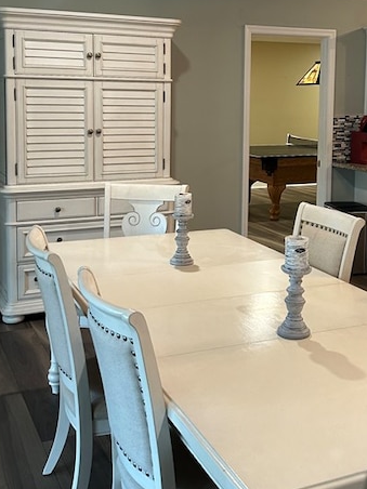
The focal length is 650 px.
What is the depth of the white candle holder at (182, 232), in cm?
280.7
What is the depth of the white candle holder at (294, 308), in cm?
198.1
